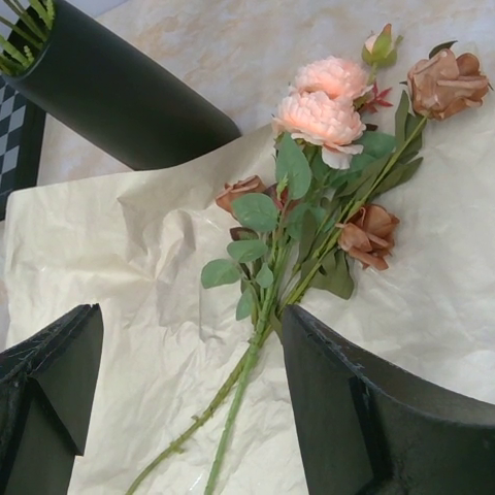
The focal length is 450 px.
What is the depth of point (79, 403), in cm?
12.1
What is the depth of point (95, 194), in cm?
43.8
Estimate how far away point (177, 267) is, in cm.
44.1
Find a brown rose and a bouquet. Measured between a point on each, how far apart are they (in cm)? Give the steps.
Brown rose: at (447, 81), depth ≈ 28.4 cm
Bouquet: at (314, 232), depth ≈ 36.1 cm
Offset in the image plane ≈ 11.5 cm
Depth offset = 36.1 - 28.4 = 7.7 cm
Distance = √(offset in the image plane² + depth offset²) = √(11.5² + 7.7²) = 13.8 cm
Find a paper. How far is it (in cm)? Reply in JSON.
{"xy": [117, 236], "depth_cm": 44.3}
